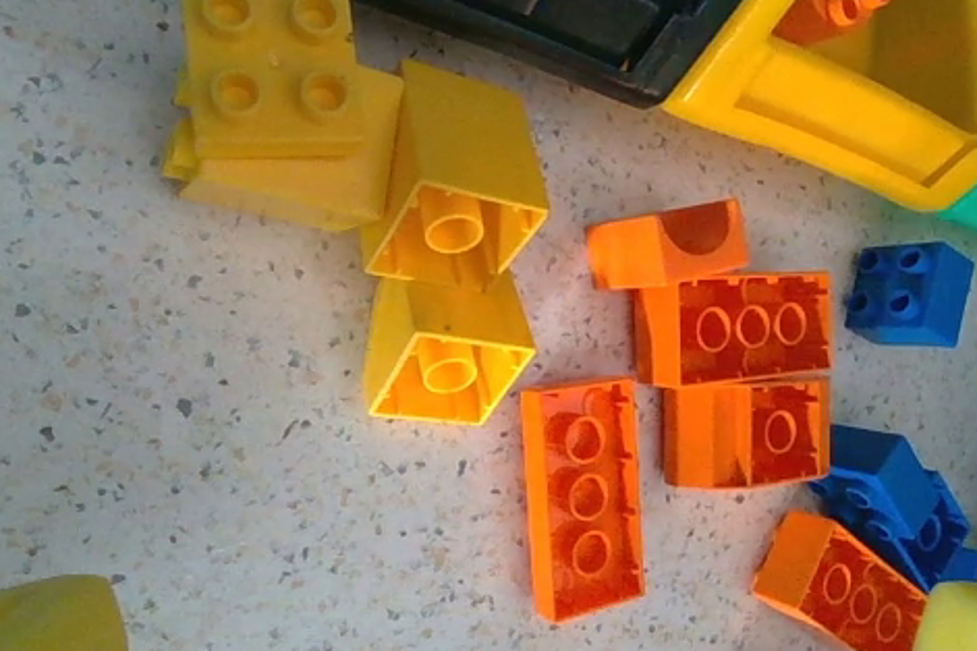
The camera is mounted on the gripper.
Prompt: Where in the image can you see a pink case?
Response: No pink case in this image

Prompt: tool tip to the legos at x=579, y=496, distance please
Roughly is fine. Write numbers in words.
Response: Fourteen centimetres

Prompt: Do you have the containers in sight? True or false?
Response: True

